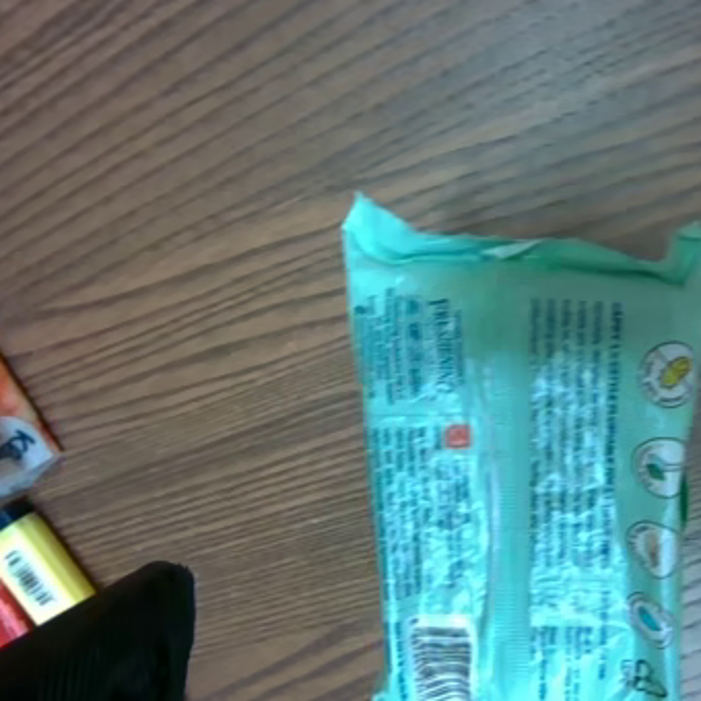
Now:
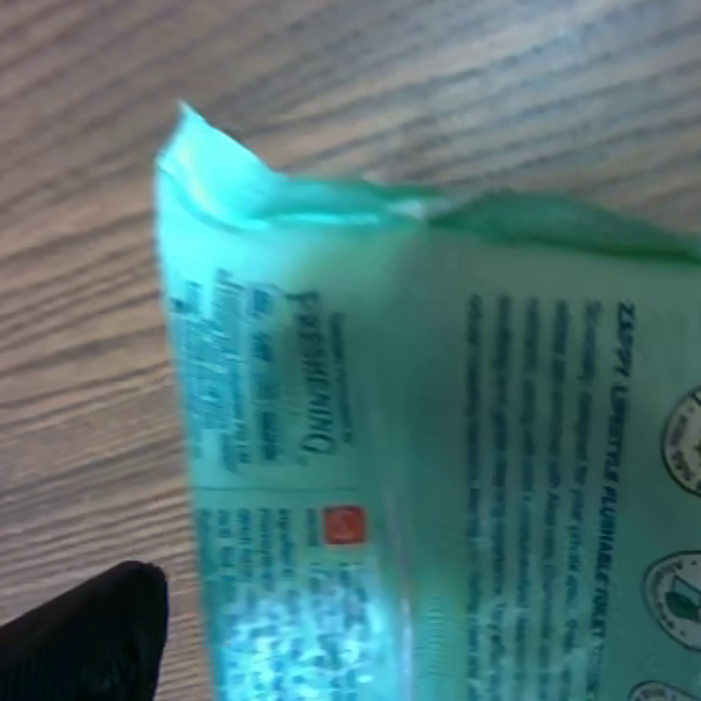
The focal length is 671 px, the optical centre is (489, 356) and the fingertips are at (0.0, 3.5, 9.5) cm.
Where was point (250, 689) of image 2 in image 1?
[400, 540]
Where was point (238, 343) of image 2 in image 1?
[399, 329]
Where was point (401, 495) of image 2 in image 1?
[492, 416]
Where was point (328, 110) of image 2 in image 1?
[401, 168]
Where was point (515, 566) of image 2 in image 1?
[559, 455]
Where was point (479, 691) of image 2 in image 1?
[538, 537]
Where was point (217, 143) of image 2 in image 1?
[378, 213]
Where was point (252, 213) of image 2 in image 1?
[402, 255]
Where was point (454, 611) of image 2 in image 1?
[523, 486]
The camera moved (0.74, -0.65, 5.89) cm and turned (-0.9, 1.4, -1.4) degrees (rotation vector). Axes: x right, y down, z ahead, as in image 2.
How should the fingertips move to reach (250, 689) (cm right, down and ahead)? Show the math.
In image 1: (400, 540)
Lens distortion: small
Without the rotation = (400, 540) rotated by (0.9, -1.4, 1.4) degrees = (379, 527)
Parallax in y = 527 - 689 = -162 px
Pixels from centre = 527 - 356 = 171 px
Depth = (focal length * move down - pixels from centre * move ahead) / parallax = (671 * (-0.65) - 171 * 5.89) / (-162) = (-436.15 - 1007.19) / (-162) = -1443.34 / (-162) = 8.9 cm
Right of the camera = (x - centre x) * depth / focal length = (250 - 489) * 8.9 / 671 = -3.2 cm
Down from the camera = (y - centre y) * depth / focal length = (689 - 356) * 8.9 / 671 = 4.4 cm
Offset = (right, down, depth) - fingertips = (-3.2, 4.4, 8.9) - (0.0, 3.5, 9.5) = (-3.2, 0.9, -0.6) cm
Between the fingers? maybe
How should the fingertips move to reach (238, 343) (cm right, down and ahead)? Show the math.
In image 1: (399, 329)
Lens distortion: small
Without the rotation = (399, 329) rotated by (0.9, -1.4, 1.4) degrees = (383, 316)
Parallax in x = 383 - 238 = 145 px
Pixels from centre = 383 - 489 = -106 px
Depth = (focal length * move right - pixels from centre * move ahead) / parallax = (671 * 0.74 - (-106) * 5.89) / 145 = (496.54 - (-624.34)) / 145 = 1120.88 / 145 = 7.7 cm
Right of the camera = (x - centre x) * depth / focal length = (238 - 489) * 7.7 / 671 = -2.9 cm
Down from the camera = (y - centre y) * depth / focal length = (343 - 356) * 7.7 / 671 = -0.1 cm
Offset = (right, down, depth) - fingertips = (-2.9, -0.1, 7.7) - (0.0, 3.5, 9.5) = (-2.9, -3.6, -1.8) cm
Between the fingers? no
